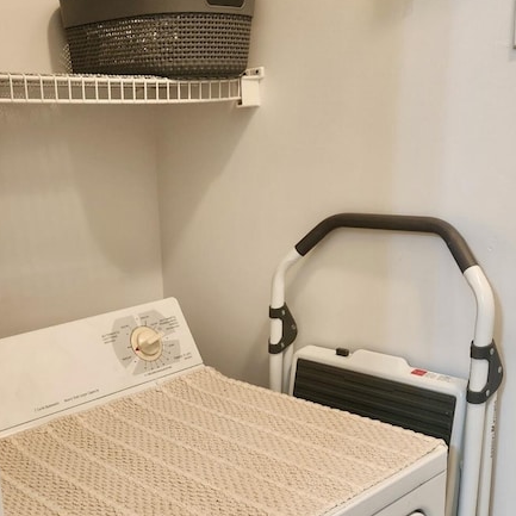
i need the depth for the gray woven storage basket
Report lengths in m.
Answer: 1.50
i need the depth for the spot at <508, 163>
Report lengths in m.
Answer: 1.34
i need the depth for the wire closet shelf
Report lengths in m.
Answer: 1.54
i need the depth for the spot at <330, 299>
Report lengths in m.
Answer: 1.63
